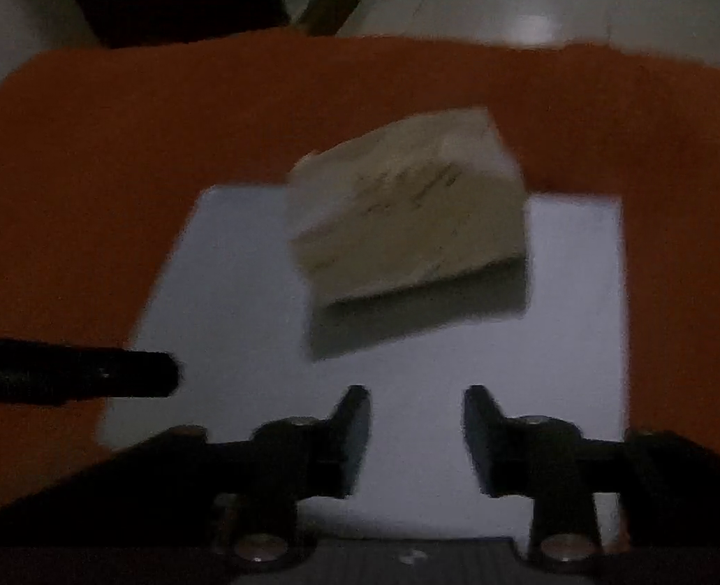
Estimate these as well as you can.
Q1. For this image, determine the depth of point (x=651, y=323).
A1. Around 31cm.

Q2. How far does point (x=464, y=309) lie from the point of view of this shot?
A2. Around 33cm.

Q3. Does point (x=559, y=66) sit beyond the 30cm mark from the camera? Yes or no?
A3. Yes.

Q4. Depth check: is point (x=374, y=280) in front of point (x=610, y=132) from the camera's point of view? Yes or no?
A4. Yes.

